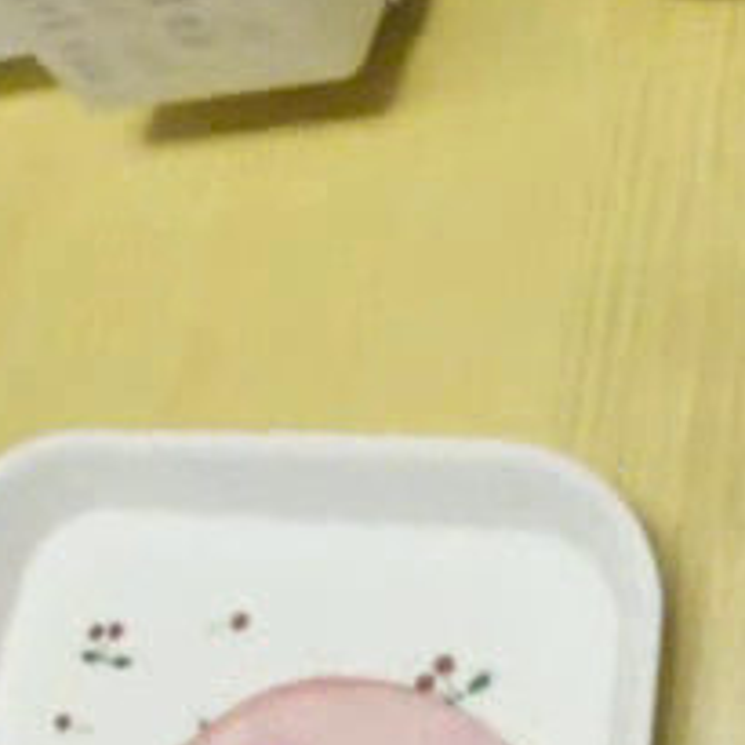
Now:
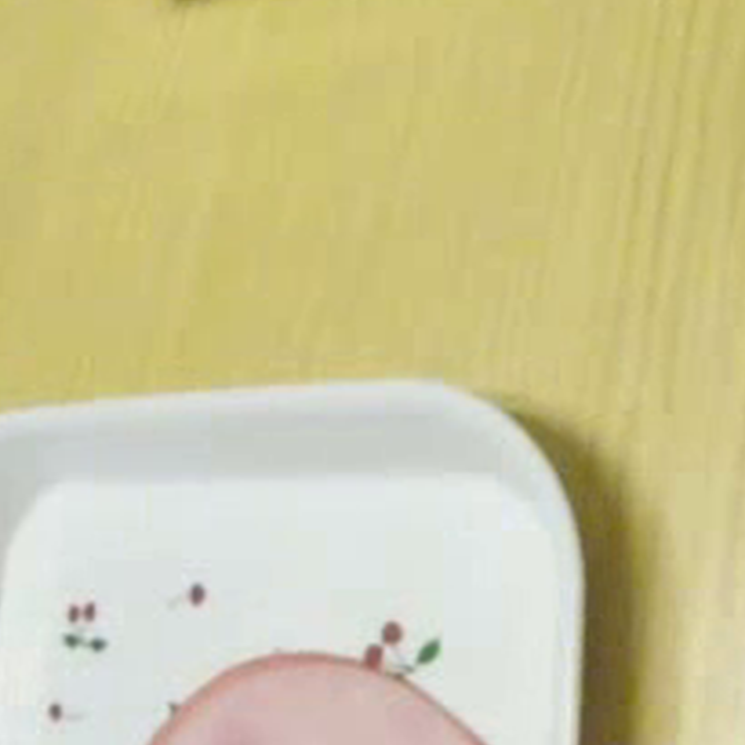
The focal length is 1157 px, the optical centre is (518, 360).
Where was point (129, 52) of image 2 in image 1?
[97, 185]
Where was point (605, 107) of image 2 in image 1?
[553, 264]
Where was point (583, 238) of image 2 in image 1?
[535, 369]
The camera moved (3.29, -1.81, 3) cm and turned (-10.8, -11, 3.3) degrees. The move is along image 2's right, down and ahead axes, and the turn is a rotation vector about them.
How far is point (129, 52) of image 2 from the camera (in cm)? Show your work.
Same point in image 1: (97, 185)
Lens distortion: too large to triangulate
Depth by eye ≈ 25.7 cm
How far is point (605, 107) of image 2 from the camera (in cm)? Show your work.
Same point in image 1: (553, 264)
Lens distortion: too large to triangulate
Depth by eye ≈ 18.3 cm
